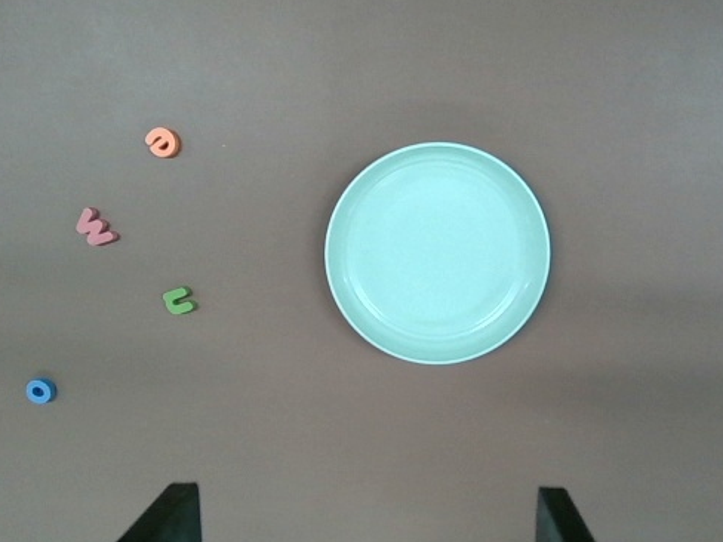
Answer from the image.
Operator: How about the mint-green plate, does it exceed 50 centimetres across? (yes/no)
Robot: no
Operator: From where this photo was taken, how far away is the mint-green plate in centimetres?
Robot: From the viewpoint of this photo, the mint-green plate is 52.0 centimetres away.
